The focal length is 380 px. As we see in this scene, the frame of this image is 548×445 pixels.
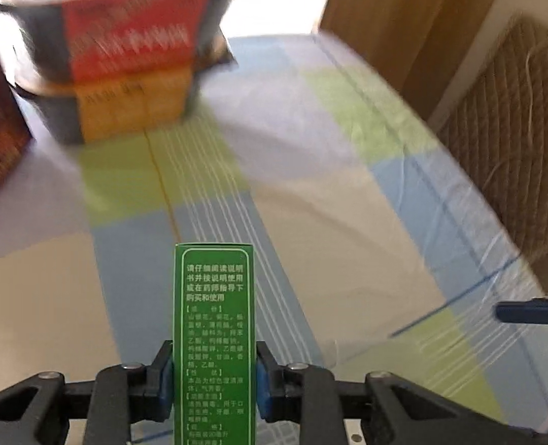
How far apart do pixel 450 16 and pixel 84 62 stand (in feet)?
2.58

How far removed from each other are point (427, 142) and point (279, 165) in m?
0.23

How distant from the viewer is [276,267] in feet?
1.02

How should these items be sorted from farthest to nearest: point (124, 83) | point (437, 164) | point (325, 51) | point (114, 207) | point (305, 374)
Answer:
point (325, 51)
point (437, 164)
point (114, 207)
point (124, 83)
point (305, 374)

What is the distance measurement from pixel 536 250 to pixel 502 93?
1.164ft

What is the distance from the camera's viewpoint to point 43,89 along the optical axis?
25.5 centimetres

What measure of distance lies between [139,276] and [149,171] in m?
0.11

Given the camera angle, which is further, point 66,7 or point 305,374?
point 66,7

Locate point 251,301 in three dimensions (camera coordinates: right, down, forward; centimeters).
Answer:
(-0.8, 2.8, 13.3)

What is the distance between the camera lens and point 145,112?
33.2 cm

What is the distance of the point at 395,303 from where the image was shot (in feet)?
1.05

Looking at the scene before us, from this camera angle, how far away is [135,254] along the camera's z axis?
28.6 cm

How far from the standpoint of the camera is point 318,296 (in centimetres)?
30.5

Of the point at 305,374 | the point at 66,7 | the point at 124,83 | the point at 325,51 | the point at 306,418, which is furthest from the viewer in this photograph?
the point at 325,51

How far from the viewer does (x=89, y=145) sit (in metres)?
0.34

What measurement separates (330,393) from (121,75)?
0.28m

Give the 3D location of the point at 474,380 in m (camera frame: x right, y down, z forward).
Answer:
(0.192, 0.139, 0.293)

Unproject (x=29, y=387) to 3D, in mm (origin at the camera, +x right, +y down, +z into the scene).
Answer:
(-62, 42, 75)

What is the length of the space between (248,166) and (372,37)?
0.47m

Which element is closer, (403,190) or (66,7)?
(66,7)

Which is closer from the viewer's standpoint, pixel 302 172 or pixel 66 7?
pixel 66 7

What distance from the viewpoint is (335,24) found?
59.4cm

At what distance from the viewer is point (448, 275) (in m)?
0.35
